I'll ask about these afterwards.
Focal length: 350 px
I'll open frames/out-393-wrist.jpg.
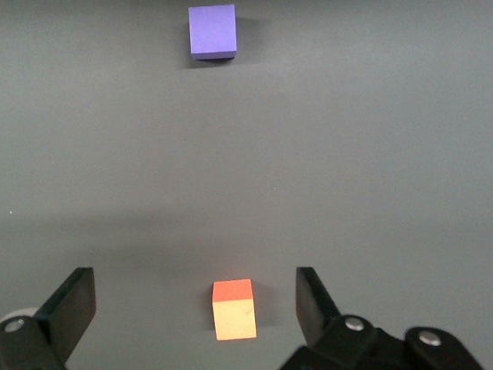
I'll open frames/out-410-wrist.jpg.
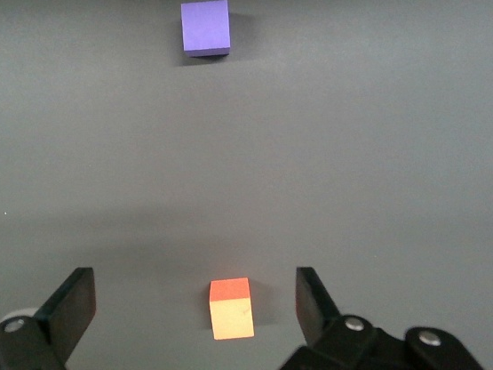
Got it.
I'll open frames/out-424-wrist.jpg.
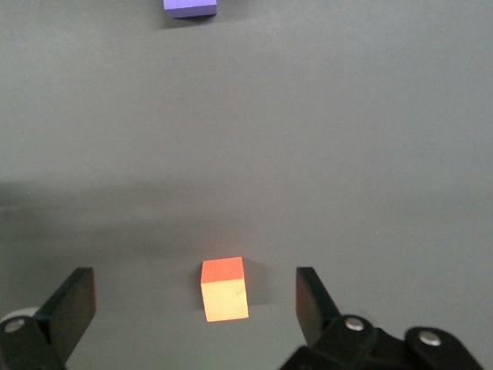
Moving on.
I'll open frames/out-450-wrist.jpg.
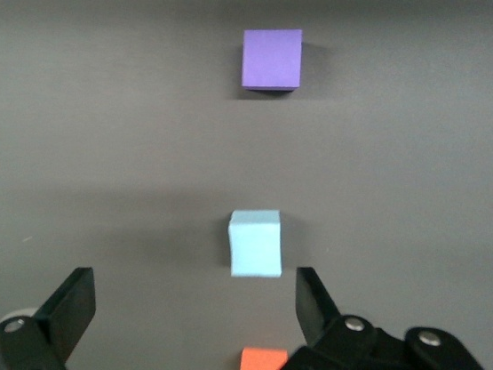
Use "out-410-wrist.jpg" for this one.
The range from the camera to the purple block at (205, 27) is 44.3 cm.
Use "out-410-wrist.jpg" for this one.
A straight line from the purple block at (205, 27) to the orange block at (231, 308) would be 39.6 cm long.
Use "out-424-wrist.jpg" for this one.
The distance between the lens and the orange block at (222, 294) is 48.0 cm.
